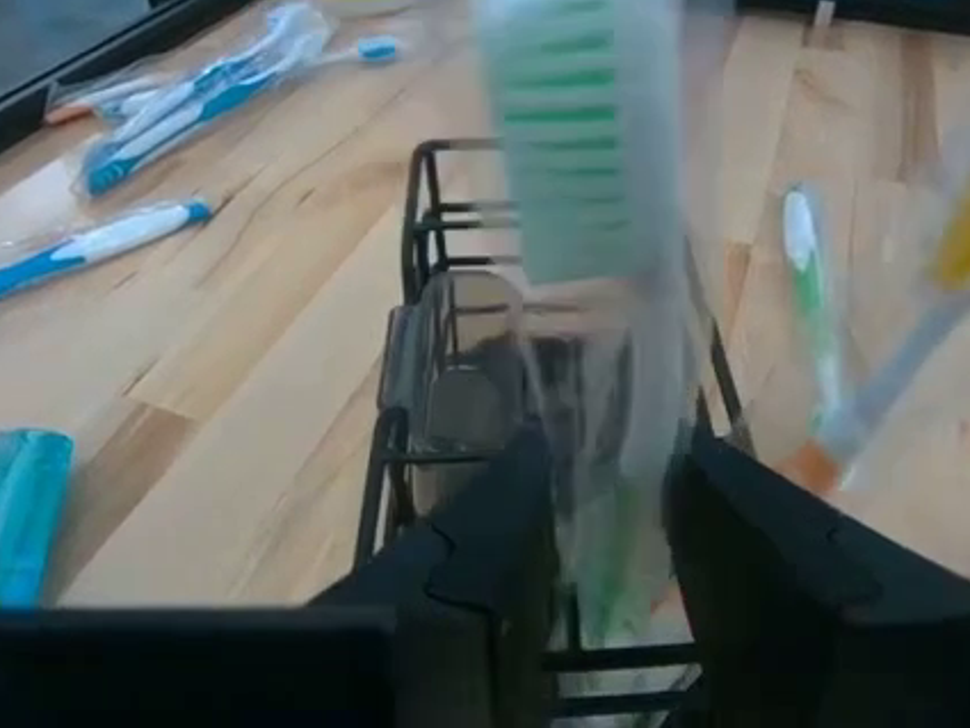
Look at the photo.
Check whether the toothbrush seen at (158, 222) sits less than 20 cm away from the jaw tips. (yes/no)
=> no
